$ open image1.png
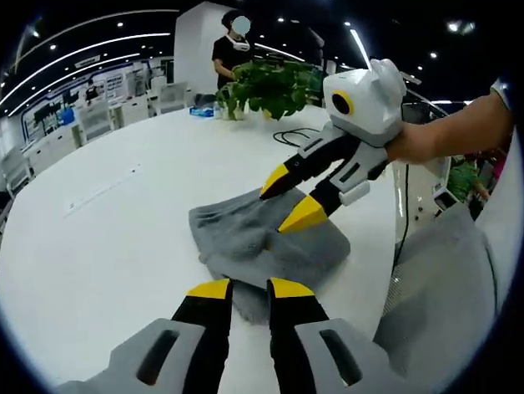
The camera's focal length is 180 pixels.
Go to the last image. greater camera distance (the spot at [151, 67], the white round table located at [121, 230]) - the spot at [151, 67]
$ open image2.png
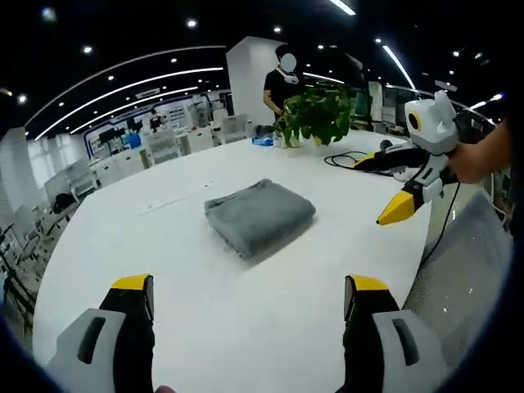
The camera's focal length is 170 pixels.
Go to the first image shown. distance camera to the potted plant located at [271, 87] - 55.9 cm
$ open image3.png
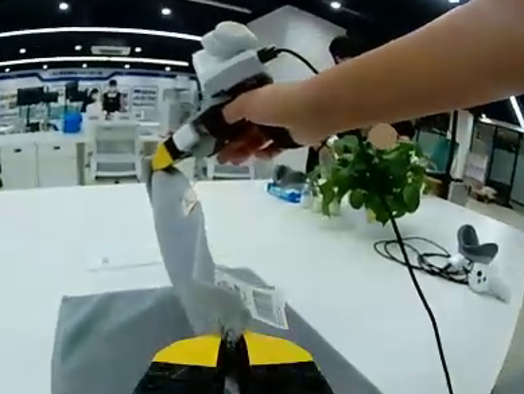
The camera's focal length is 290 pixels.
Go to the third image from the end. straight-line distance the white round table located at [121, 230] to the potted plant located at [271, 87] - 62.4 cm
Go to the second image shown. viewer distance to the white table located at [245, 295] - 22.1 cm
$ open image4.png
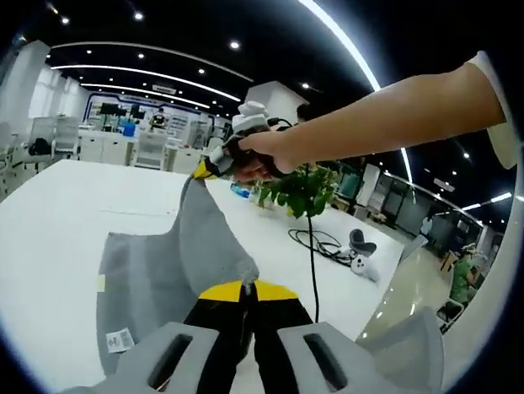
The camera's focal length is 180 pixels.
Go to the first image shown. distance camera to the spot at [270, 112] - 60.9 cm
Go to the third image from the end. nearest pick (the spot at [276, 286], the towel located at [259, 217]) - the spot at [276, 286]
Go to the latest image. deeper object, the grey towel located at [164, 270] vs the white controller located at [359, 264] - the white controller
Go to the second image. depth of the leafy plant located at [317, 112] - 63.1 cm
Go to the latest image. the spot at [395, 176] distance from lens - 526.2 cm
